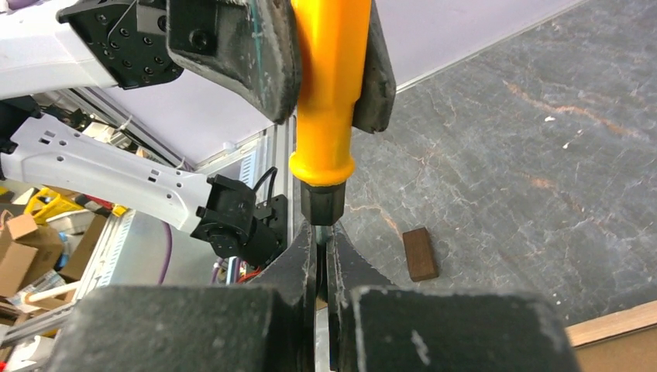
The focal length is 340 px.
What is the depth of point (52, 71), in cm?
24.5
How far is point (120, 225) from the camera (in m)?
0.82
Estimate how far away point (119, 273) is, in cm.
70.6
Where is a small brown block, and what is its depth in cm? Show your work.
Pixel: (423, 266)
Edges: (413, 230), (425, 279)
Apparent size = sqrt((425 - 413)**2 + (279 - 230)**2) = 50 px
Actual size ~ 6.0 cm
Depth = focal length * actual size / apparent size = 340 * 6.0 / 50 = 40.8 cm
